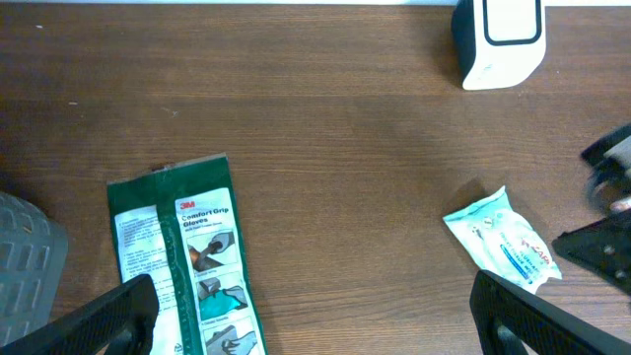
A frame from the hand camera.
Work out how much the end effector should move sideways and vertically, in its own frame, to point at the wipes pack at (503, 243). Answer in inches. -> right: 8.2 / down: 5.9
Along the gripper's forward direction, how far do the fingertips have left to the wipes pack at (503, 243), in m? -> 0.216
